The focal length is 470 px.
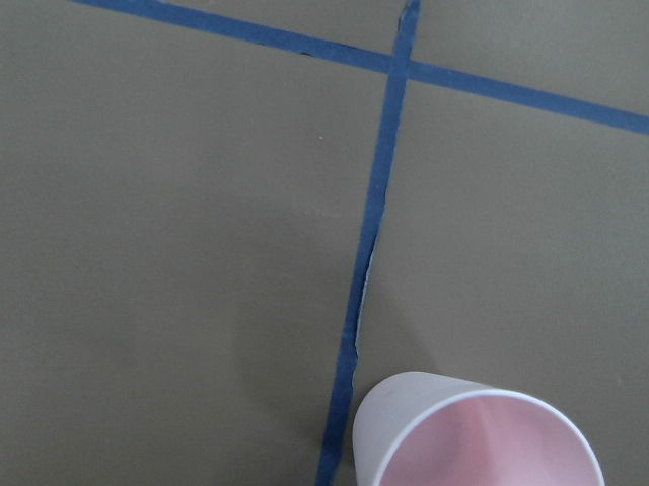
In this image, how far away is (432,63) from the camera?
0.241 meters

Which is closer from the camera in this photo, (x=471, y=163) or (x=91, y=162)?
(x=91, y=162)

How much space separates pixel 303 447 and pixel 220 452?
0.038 meters

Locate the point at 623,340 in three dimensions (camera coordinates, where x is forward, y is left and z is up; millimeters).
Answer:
(242, -153, -49)

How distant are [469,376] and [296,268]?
10.0 cm

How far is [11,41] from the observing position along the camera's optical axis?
21.8cm

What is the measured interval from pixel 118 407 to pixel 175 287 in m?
0.059

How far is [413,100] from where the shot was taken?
0.238 m

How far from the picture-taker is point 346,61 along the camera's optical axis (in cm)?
23.6

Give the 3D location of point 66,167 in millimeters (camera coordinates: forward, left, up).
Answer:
(217, 119, 36)

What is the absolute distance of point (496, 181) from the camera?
0.789ft

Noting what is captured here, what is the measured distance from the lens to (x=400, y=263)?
0.232m

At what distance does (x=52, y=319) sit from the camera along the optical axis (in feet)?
0.696

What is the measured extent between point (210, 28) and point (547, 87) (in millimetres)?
175

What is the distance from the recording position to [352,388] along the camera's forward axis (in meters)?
0.225

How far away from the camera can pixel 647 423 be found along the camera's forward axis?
24.0cm

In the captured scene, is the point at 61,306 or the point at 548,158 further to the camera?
the point at 548,158

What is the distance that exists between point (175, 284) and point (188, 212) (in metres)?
0.034

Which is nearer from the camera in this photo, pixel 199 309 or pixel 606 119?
pixel 199 309

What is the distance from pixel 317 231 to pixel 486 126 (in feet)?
0.337

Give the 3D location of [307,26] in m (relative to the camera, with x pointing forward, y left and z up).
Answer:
(0.235, 0.009, 0.109)
